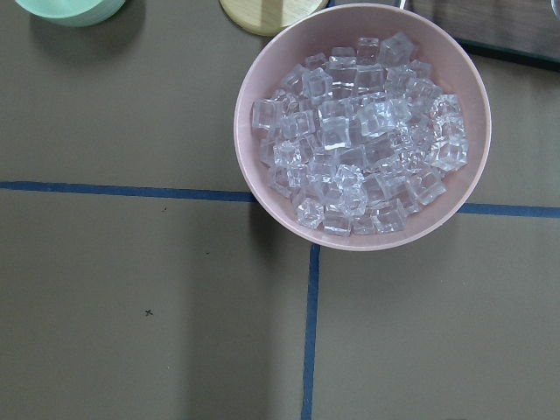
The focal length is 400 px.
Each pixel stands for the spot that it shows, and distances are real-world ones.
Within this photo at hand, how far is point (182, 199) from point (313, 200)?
0.489ft

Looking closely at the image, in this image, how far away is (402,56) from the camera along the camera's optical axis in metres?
0.35

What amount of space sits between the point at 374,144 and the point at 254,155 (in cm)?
10.5

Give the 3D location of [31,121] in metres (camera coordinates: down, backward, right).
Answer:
(-0.097, -0.448, -0.276)

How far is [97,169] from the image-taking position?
436mm

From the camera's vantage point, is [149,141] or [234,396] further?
[149,141]

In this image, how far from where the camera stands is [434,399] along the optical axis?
0.39 m

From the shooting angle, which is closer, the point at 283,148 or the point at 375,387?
the point at 283,148

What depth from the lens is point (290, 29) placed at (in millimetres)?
336

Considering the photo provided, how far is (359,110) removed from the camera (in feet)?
1.17

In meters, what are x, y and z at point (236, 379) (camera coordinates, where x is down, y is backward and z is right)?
(0.170, -0.403, -0.044)

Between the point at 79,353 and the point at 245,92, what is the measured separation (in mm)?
315

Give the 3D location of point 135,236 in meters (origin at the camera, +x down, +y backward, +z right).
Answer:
(0.029, -0.426, -0.153)

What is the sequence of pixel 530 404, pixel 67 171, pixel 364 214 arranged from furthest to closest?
pixel 67 171 > pixel 530 404 > pixel 364 214

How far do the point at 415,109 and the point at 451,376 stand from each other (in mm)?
255

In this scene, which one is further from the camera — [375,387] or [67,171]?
[67,171]

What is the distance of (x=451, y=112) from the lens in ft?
1.13

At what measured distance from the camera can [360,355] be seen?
0.40 metres

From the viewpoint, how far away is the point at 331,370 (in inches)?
15.64

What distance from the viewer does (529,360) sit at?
385 mm

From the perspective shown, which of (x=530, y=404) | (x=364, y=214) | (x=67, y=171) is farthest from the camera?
(x=67, y=171)

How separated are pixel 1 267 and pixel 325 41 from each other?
407 mm

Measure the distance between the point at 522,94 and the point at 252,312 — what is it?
353mm
